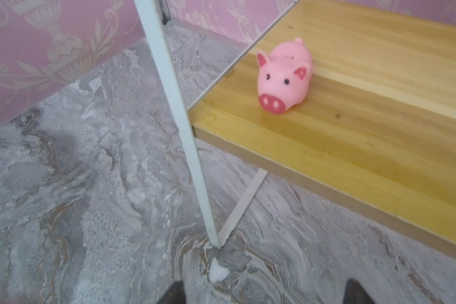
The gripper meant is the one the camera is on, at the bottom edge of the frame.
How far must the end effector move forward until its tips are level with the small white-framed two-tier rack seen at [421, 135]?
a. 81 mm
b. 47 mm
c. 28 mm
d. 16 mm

a

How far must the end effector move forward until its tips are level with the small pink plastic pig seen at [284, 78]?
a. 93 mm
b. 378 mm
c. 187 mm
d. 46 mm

a

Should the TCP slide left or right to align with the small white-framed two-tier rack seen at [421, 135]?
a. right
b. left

a

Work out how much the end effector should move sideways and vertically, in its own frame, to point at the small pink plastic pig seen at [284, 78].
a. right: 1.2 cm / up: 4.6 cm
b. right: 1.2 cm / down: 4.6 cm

a

